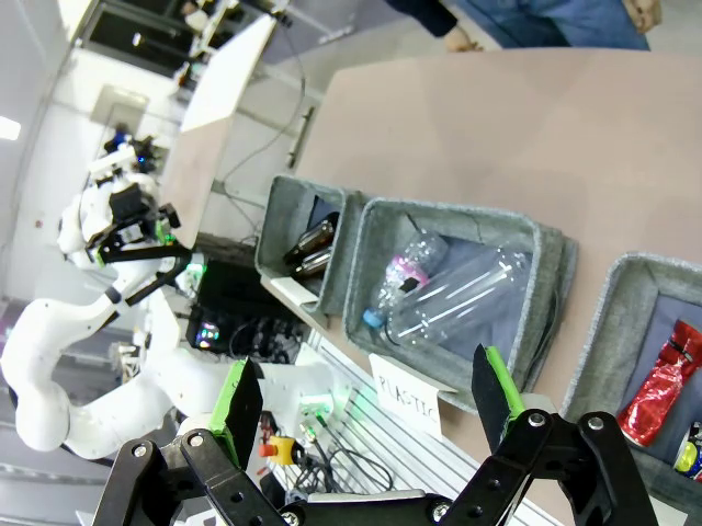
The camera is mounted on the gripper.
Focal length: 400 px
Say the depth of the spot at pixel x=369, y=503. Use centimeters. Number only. 7.7
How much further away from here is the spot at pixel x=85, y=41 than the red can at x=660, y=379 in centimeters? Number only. 347.0
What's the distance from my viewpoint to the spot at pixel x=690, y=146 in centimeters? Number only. 32.3
